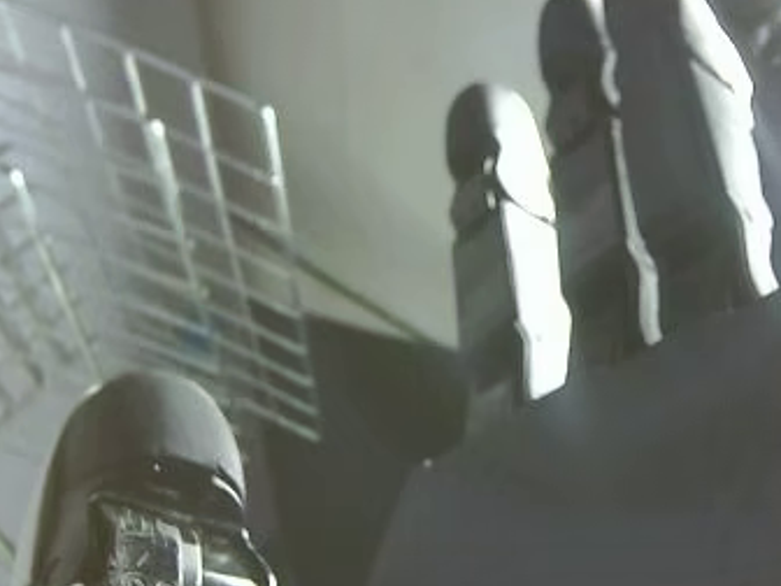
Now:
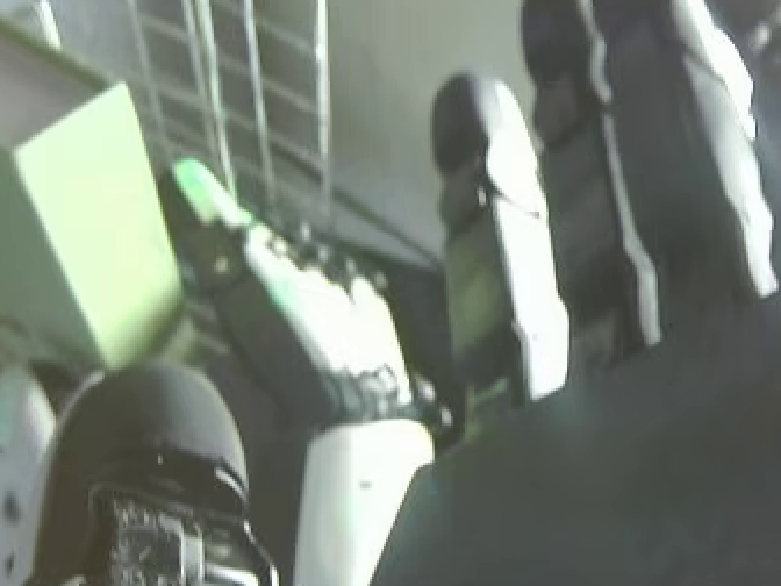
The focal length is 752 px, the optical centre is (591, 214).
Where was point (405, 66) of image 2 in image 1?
[373, 154]
